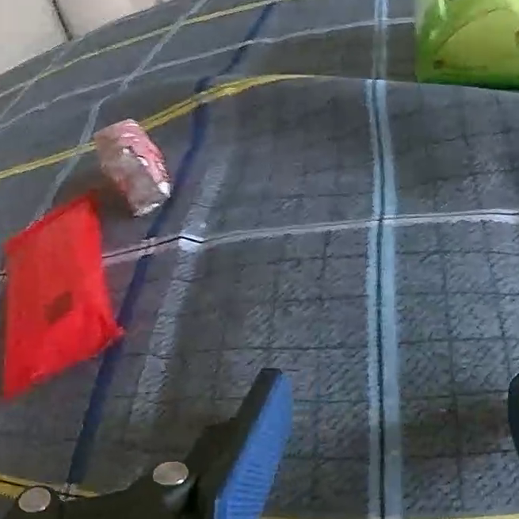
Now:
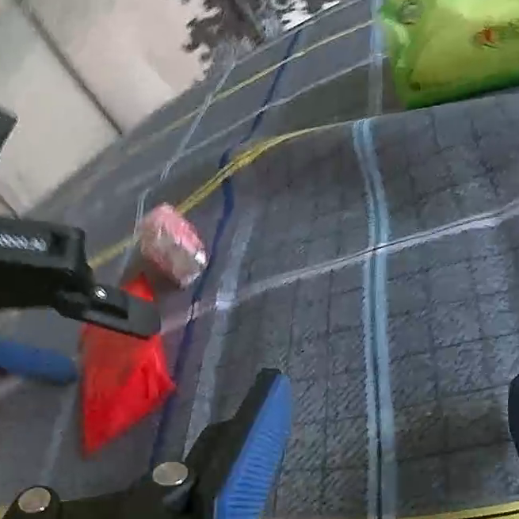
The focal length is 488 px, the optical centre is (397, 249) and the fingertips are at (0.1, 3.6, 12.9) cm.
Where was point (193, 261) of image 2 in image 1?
[156, 189]
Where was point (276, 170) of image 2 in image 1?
[263, 111]
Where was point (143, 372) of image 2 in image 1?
[83, 309]
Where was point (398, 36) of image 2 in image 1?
[438, 8]
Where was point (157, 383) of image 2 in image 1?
[99, 326]
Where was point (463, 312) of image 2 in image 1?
[482, 306]
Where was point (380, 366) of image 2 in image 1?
[386, 346]
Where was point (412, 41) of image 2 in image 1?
[450, 17]
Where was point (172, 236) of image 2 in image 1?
[139, 158]
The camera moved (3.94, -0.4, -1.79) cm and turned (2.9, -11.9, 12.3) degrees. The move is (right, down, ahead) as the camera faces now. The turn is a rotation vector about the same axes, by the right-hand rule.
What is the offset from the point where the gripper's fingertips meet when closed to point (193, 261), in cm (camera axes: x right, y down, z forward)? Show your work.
Same point in image 1: (156, 189)
Lens distortion: too large to triangulate
Estimated depth ≈ 24.7 cm
Right of the camera ≈ -11.0 cm
Down from the camera ≈ 0.6 cm
Offset = (right, down, depth) - fingertips = (-11.0, 0.6, 24.7) - (0.1, 3.6, 12.9) = (-11.1, -3.0, 11.8) cm
Between the fingers? no
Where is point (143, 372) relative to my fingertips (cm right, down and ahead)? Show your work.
Same point in image 1: (83, 309)
Lens distortion: large, but it mostly cancels out here
Corrected for the turn = (83, 309) rotated by (-2.9, 11.9, -12.3) degrees = (228, 377)
Parallax in x = 228 - 143 = 85 px
Pixels from centre = 228 - 397 = -169 px
Depth = (focal length · move right - pixels from centre · move ahead) / parallax = (488 · 3.94 - (-169) · (-1.79)) / 85 = (1922.72 - 302.51) / 85 = 1620.21 / 85 = 19.1 cm
Right of the camera ≈ -11.3 cm
Down from the camera ≈ 5.4 cm
Offset = (right, down, depth) - fingertips = (-11.3, 5.4, 19.1) - (0.1, 3.6, 12.9) = (-11.4, 1.8, 6.2) cm
Between the fingers? no
